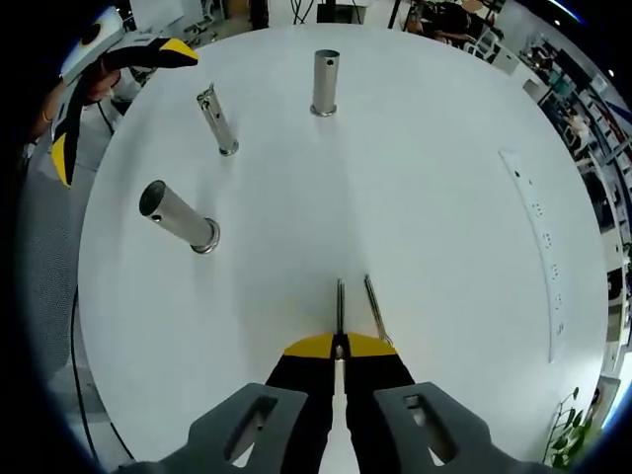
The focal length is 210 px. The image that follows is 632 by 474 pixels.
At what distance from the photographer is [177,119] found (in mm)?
170

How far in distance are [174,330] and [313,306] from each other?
0.11 m

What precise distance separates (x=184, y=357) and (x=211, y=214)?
4.36 inches

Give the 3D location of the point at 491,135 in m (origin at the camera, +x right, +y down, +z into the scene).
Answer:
(0.225, -0.148, 0.198)

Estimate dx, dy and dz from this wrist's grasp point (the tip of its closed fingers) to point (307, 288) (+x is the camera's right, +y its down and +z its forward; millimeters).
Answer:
(-17, -32, 5)

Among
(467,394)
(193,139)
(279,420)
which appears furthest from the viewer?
(193,139)

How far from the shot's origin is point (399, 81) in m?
0.21

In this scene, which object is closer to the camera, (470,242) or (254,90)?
(470,242)

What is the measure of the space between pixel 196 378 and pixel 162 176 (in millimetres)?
179

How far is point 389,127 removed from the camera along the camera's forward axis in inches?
6.92

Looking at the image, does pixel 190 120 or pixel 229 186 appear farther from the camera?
pixel 190 120

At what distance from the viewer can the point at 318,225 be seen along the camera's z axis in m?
0.14

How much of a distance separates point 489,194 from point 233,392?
0.924ft

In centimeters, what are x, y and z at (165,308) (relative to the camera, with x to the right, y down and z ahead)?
(-12.3, 5.0, 11.8)

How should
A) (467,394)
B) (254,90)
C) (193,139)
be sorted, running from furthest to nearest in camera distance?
(254,90)
(193,139)
(467,394)

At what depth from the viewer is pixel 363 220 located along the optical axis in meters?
0.15

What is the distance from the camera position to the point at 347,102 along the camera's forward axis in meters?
0.18

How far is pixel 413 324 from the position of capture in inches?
5.04

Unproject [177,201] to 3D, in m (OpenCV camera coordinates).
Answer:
(-0.079, -0.021, 0.088)

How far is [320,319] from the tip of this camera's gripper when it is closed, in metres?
0.02

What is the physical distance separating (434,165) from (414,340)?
149 millimetres

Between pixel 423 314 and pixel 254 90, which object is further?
pixel 254 90

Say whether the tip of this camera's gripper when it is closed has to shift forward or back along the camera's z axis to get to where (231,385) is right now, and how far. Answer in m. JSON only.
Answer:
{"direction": "back", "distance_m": 0.018}

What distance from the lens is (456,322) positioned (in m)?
0.13

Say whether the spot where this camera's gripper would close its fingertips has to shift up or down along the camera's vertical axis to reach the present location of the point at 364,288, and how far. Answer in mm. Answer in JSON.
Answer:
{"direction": "up", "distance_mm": 32}

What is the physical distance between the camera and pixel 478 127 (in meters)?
0.20

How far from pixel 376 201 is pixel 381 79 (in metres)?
0.19
